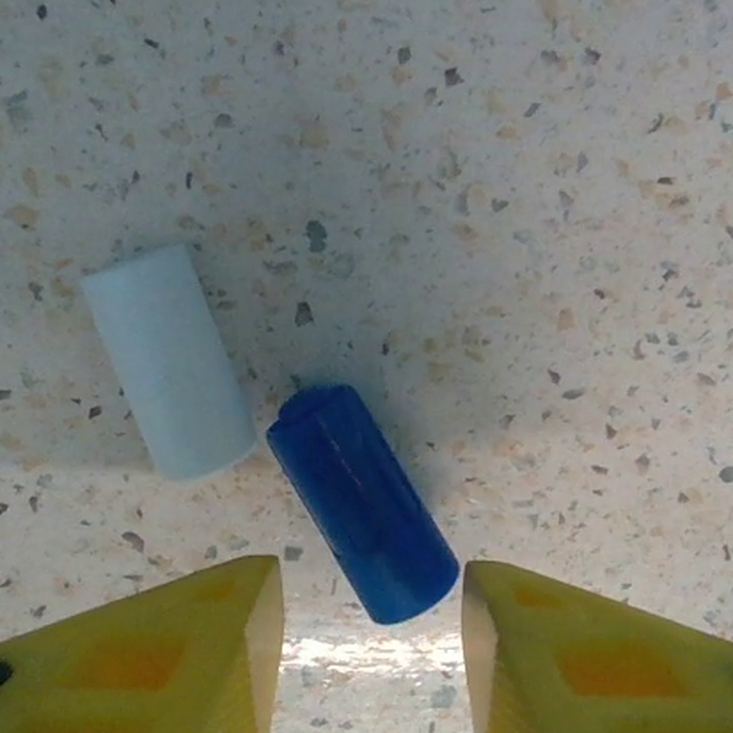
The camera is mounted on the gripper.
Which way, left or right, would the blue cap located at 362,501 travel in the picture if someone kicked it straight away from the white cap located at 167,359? right
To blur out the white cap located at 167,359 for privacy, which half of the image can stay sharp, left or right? right
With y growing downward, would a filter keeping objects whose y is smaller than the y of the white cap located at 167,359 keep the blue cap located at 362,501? no
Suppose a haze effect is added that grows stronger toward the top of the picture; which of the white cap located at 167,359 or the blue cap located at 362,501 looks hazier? the white cap
